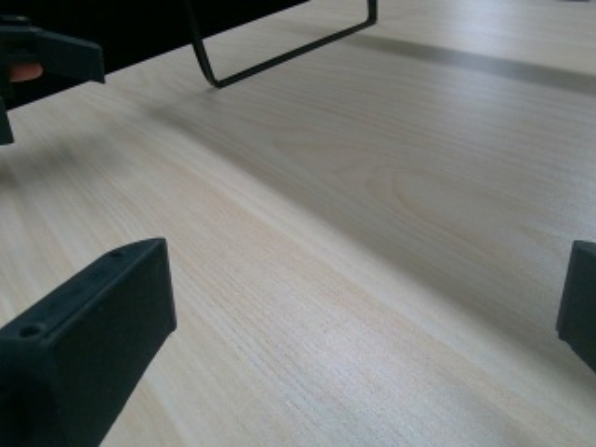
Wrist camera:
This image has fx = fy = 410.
<question>Can you tell how far pixel (501, 412) is from the camera? Tell me briefly.</question>
<answer>It's 5.5 inches away.</answer>
<question>What's the difference between how far pixel (438, 34) is and how far pixel (472, 75) is from the camera? Tell me briefly.</question>
<answer>By about 4.2 inches.</answer>
<question>What depth does the camera see pixel (284, 116) at? Tell me briefly.</question>
<answer>Pixel (284, 116) sits about 14.5 inches away.</answer>
<question>What's the distance from my viewpoint to pixel (120, 300)? Tell me briefly.</question>
<answer>Estimated at 3.0 inches.</answer>
<question>What's the depth of pixel (230, 257) in this frame? Tell me briefly.</question>
<answer>About 9.2 inches from the camera.</answer>
<question>Estimate the distance between the camera and pixel (513, 123). Tell me briefly.</question>
<answer>It's 11.3 inches away.</answer>
